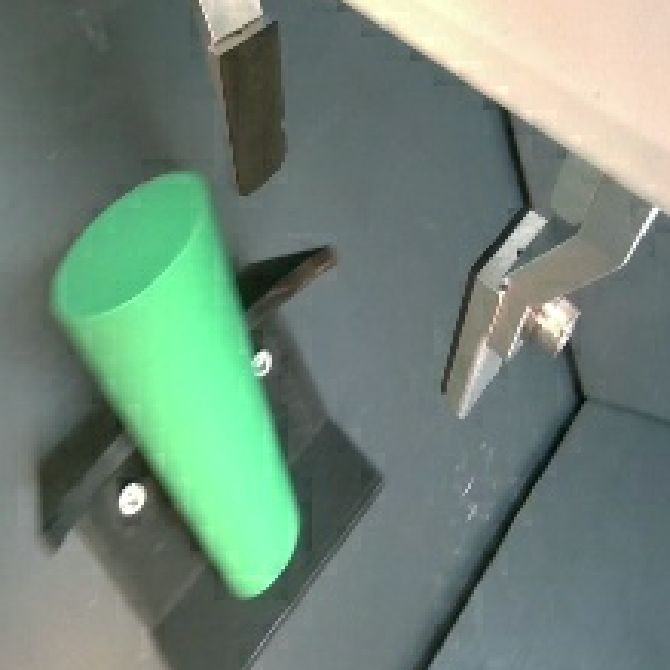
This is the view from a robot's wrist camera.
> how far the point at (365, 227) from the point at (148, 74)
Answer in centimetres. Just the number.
13.0
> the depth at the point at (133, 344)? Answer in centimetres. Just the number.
11.1
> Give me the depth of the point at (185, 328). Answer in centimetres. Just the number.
11.8
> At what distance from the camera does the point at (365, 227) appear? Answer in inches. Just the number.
11.2
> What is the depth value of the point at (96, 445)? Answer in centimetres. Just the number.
16.5
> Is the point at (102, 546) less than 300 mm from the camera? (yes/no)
yes
